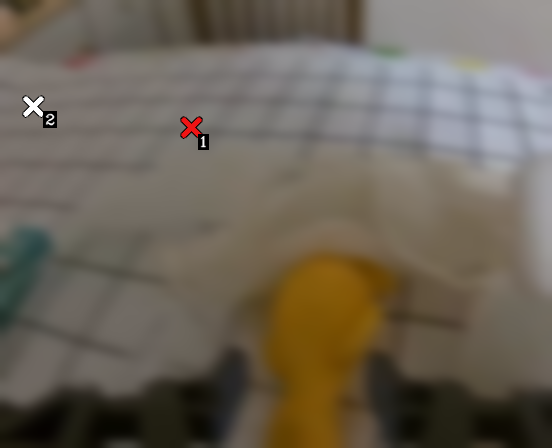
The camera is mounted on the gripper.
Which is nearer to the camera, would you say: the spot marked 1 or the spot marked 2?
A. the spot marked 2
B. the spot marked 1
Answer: B.
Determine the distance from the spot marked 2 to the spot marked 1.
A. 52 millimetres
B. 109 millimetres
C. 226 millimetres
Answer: C.
